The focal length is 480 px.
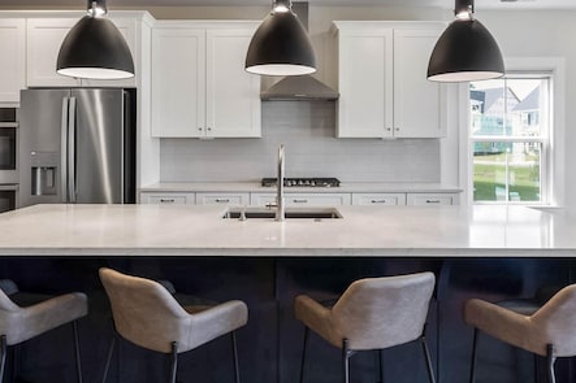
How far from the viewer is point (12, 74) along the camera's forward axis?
13.2 ft

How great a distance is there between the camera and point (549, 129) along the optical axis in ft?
15.8

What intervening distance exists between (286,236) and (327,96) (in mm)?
2363

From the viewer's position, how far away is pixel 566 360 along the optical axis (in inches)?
87.6

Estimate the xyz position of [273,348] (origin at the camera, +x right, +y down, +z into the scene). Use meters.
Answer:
(-0.06, 0.71, 2.22)

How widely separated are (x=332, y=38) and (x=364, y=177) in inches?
54.5

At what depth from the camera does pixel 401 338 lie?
1.73 metres

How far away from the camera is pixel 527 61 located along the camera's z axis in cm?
462

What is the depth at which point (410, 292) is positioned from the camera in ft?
5.48

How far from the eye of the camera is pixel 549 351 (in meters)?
1.68

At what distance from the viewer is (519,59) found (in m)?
4.62

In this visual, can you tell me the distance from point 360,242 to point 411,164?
2988mm

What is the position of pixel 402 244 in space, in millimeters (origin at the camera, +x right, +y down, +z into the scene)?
(433, 199, 1824)

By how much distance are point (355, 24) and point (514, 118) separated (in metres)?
1.99

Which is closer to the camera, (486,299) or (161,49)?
(486,299)

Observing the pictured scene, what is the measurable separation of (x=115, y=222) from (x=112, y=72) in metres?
0.84

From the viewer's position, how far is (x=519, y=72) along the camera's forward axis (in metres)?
4.67

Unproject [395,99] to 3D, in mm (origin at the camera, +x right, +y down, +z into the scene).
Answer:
(975, -837, 4270)

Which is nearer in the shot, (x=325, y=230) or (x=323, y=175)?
(x=325, y=230)

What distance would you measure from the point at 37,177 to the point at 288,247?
114 inches
